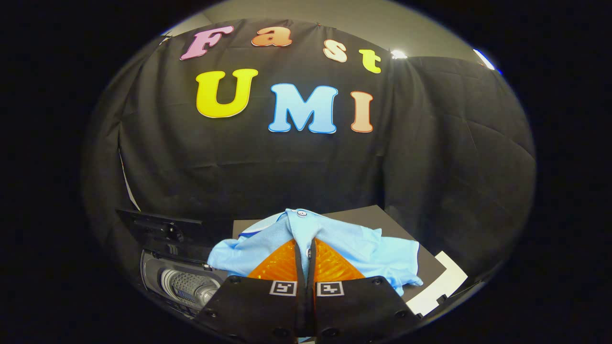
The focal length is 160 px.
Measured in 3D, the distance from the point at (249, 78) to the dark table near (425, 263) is 40 inches.
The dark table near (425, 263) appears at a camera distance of 8 inches.
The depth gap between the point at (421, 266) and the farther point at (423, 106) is 20 inches.
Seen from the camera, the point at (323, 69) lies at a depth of 26 inches.
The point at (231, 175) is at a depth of 29 inches.
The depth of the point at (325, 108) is 30 inches.
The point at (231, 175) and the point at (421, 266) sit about 34 inches from each other.
